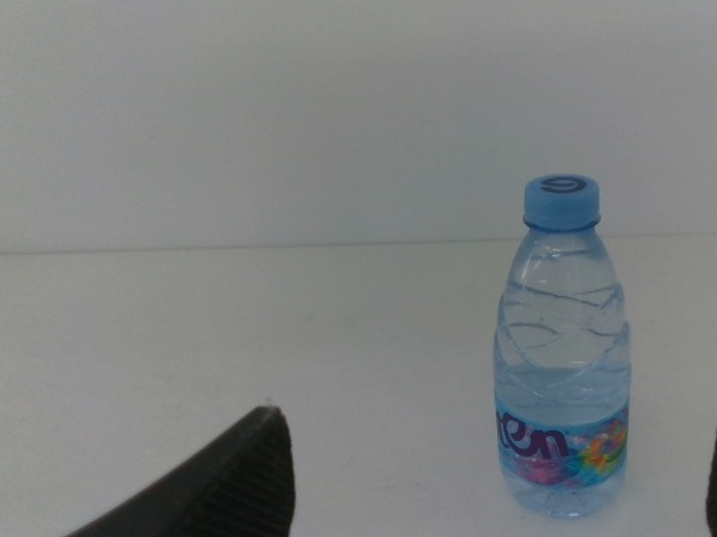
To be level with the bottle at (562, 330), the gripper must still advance 172 millimeters.
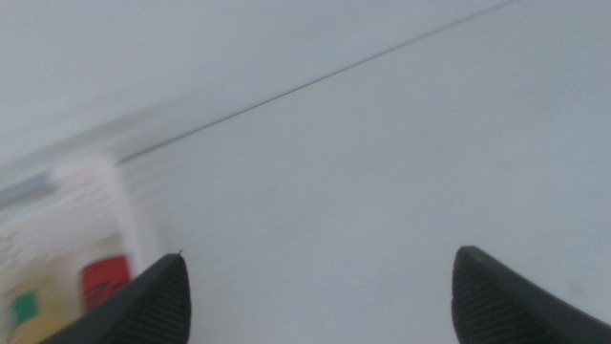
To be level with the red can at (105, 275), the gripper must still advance 262 millimeters.
